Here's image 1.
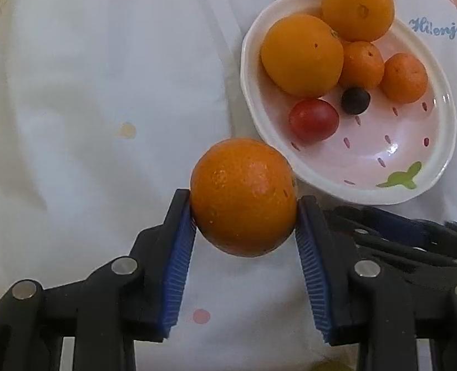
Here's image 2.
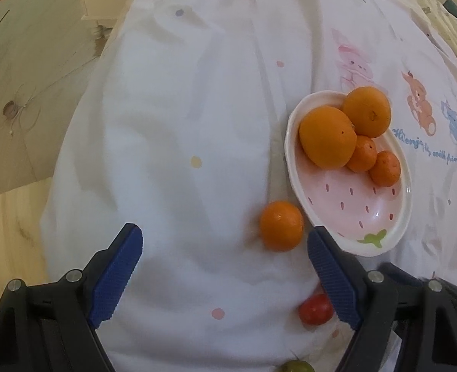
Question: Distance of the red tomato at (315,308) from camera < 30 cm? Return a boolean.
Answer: true

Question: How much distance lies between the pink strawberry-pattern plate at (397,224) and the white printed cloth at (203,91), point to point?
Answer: 27 cm

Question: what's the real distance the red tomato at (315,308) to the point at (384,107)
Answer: 22 cm

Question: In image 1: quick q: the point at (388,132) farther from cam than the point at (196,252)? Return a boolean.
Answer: true

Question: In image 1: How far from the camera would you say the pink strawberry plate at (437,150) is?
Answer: 25 cm

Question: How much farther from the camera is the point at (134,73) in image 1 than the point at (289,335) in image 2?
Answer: 4 cm

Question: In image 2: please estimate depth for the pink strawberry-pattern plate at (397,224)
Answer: 23 cm

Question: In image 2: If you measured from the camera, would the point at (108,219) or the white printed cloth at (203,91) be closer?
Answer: the point at (108,219)

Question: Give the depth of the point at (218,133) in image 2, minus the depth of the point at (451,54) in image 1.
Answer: -8 cm

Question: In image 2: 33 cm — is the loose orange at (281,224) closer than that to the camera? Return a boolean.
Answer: true

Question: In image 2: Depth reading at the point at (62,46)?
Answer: 70 cm

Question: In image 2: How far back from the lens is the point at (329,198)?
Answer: 24 cm

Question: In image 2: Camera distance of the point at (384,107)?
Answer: 21 cm

